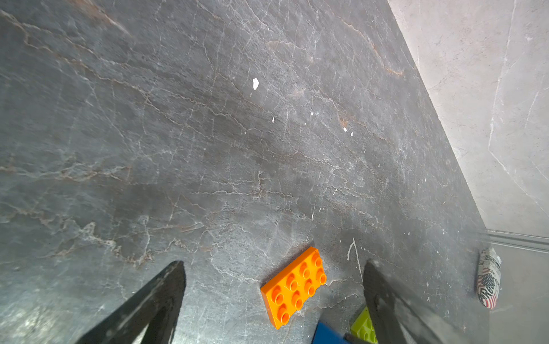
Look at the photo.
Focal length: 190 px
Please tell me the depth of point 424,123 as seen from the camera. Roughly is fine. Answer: It's about 0.39 m away.
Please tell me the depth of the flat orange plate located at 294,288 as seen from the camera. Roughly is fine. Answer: It's about 0.16 m away.
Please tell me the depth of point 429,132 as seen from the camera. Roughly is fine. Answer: It's about 0.41 m away.
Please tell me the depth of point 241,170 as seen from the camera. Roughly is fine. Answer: It's about 0.16 m away.
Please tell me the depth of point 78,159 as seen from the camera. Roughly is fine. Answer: It's about 0.10 m away.
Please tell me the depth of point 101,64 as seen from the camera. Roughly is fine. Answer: It's about 0.11 m away.
